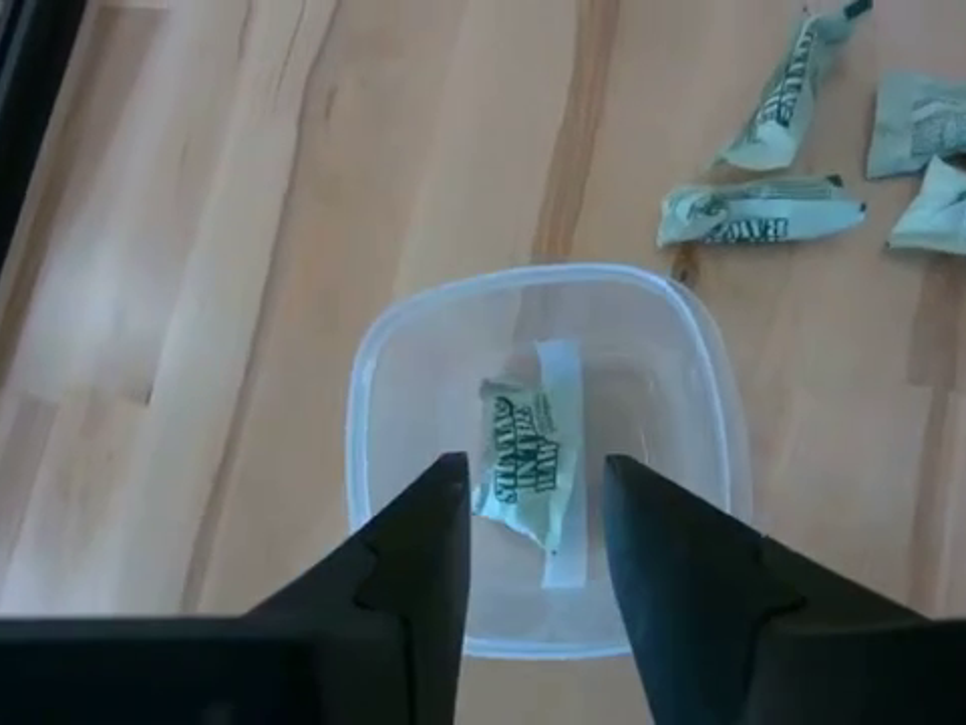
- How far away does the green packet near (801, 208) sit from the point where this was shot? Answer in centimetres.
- 17.5 centimetres.
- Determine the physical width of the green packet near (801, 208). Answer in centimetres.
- 1.7 centimetres.
